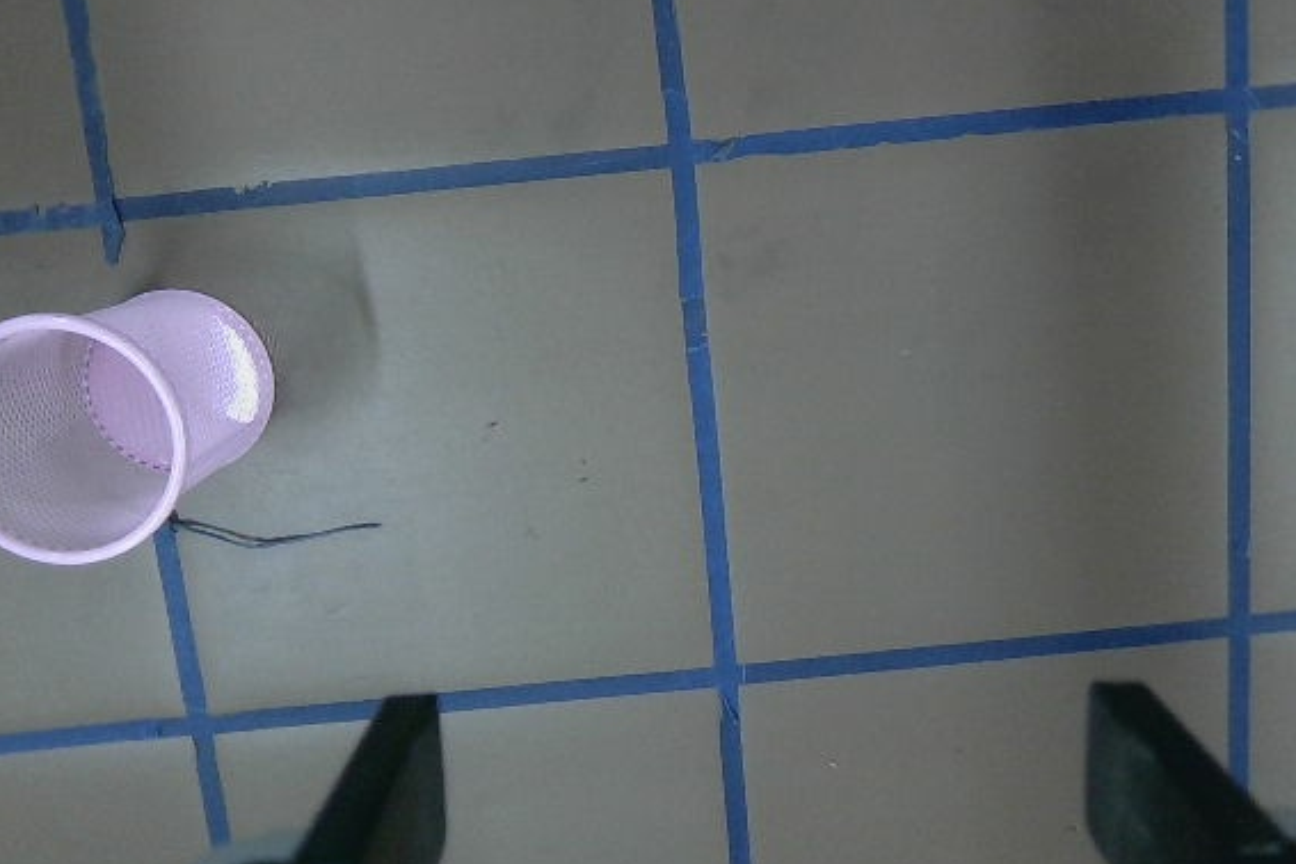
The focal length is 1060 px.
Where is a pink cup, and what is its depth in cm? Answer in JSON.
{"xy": [83, 421], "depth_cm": 44.4}
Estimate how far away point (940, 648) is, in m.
0.494
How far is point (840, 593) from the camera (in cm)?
48.9
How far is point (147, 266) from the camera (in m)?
0.460
